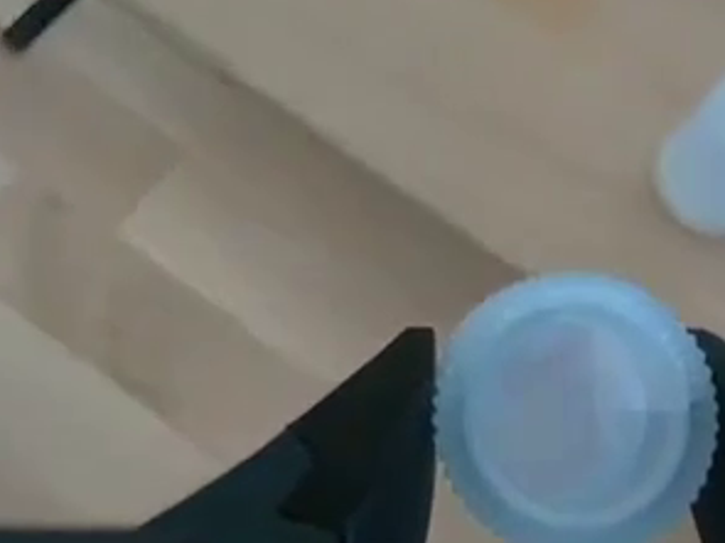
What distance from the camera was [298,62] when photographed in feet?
0.72

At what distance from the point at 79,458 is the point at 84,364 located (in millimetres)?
37

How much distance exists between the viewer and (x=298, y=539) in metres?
0.06

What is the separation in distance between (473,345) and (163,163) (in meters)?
0.30

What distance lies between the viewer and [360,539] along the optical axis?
0.06m

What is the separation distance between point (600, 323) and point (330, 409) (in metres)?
0.03

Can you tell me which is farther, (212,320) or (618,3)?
(212,320)

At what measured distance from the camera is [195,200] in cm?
36.4

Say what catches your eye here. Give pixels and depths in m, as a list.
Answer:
- white medicine bottle (571, 404): 0.085 m

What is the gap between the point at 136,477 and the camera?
1.106 ft

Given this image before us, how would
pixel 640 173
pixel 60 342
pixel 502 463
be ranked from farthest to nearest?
1. pixel 60 342
2. pixel 640 173
3. pixel 502 463

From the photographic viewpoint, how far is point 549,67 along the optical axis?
219 mm

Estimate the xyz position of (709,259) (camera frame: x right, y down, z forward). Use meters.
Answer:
(0.094, -0.003, 0.205)

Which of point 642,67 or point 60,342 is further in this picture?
point 60,342

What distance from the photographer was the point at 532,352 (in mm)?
87

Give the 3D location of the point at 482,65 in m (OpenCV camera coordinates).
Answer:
(0.034, -0.058, 0.219)

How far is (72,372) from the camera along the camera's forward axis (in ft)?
1.14
